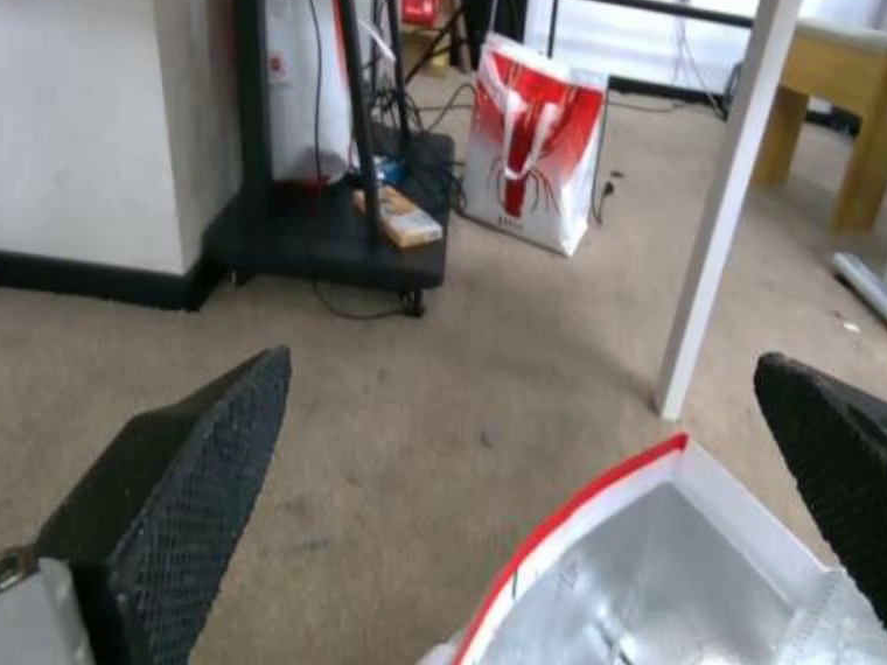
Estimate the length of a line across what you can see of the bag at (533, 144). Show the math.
Actual size ≈ 28.9 cm
Opposite edges: (470, 134), (598, 155)
Apparent size = √((598 − 470)² + (155 − 134)²) = 130 px
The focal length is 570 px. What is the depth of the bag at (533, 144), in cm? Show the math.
Depth = focal length × actual size / apparent size = 570 × 28.9 / 130 = 126.7 cm
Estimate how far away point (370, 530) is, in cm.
67.0
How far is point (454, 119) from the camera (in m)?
1.995
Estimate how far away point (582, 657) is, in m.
0.373
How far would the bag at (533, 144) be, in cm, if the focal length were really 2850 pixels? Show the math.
Depth = focal length × actual size / apparent size = 2850 × 28.9 / 130 = 633.6 cm
